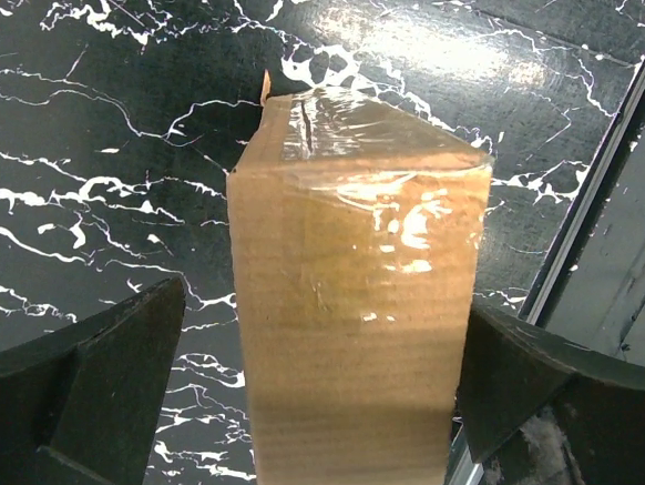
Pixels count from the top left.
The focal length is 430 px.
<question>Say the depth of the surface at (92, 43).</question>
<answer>0.234 meters</answer>
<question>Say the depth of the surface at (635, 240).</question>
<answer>0.292 meters</answer>
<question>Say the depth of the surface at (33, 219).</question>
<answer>0.269 meters</answer>
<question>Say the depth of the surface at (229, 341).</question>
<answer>0.308 meters</answer>
